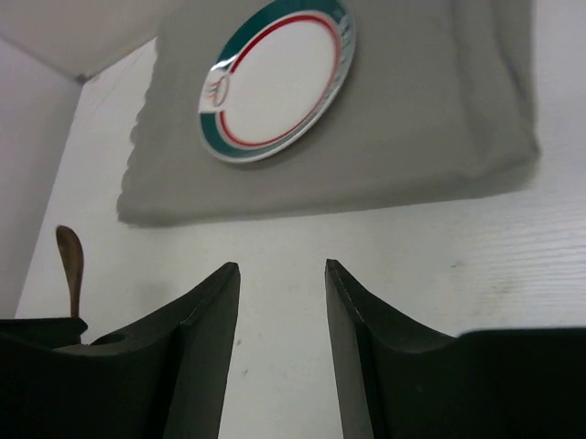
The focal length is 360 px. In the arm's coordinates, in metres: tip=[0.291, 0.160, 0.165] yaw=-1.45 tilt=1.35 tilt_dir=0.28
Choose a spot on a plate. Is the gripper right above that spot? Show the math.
Plate: at (277, 73)
Where the gripper would land: (402, 316)
Error right in the image ≈ -0.090 m
Error up in the image ≈ 0.261 m
Image right, in the arm's axes = (cos(yaw), sin(yaw)) = (cos(-1.45), sin(-1.45)) = (0.121, -0.993)
Image up, in the arm's axes = (-sin(yaw), cos(yaw)) = (0.993, 0.121)
Move = error right × image right + error up × image up = -0.090 × (0.121, -0.993) + 0.261 × (0.993, 0.121) = (0.248, 0.121) m
Target = tip + move = (0.291, 0.160) + (0.248, 0.121) = (0.539, 0.281) m
Distance to move = √(0.248² + 0.121²) = 0.276 m
Lined up (within 0.02 m)? 0.276 ≥ 0.02, so no
